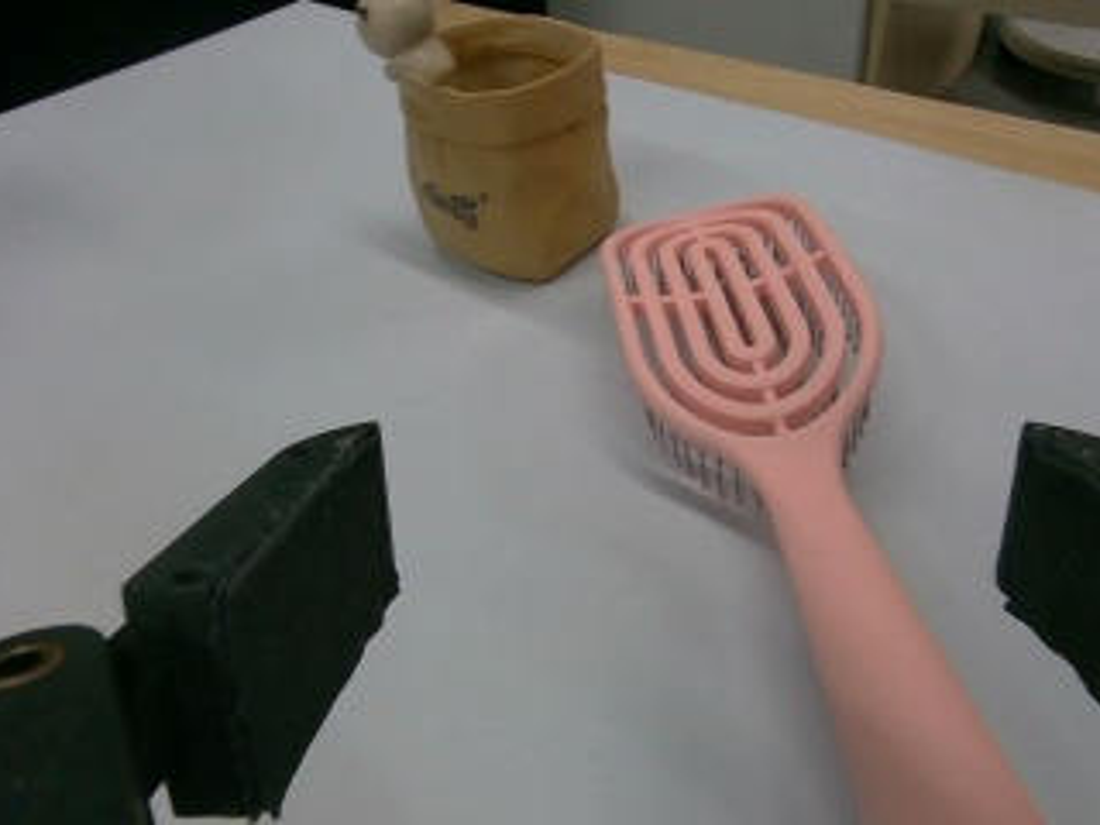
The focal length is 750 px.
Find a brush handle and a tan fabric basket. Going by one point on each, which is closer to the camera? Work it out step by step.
Brush handle: at (929, 768), depth: about 13.0 cm
Tan fabric basket: at (513, 187), depth: about 26.6 cm
Compare the depths: 13.0 < 26.6
Closer to the camera: brush handle
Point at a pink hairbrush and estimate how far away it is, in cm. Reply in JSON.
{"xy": [737, 290], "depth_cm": 22.6}
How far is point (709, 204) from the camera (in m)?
0.328
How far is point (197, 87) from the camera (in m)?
0.484
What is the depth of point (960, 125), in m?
0.397
